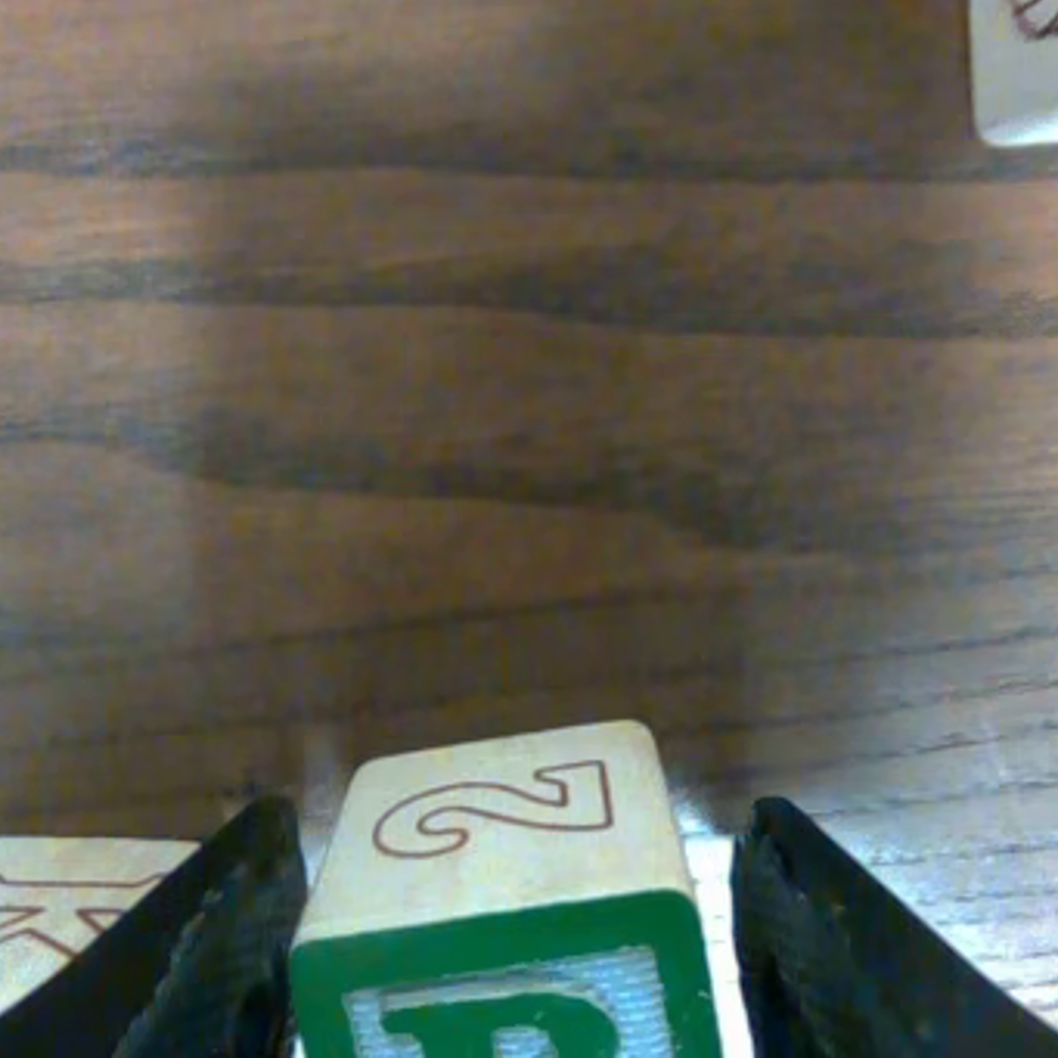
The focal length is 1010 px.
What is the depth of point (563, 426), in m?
0.095
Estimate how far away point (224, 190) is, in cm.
9.1
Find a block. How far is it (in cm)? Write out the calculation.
Position in the image: (497, 935)
Edges: (314, 890), (690, 890)
Span in pixels = 690 - 314 = 376 px
Actual span ≈ 2.9 cm
Depth = focal length · actual span / span in pixels = 1010 · 2.9 / 376 = 7.8 cm
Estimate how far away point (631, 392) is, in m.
0.094
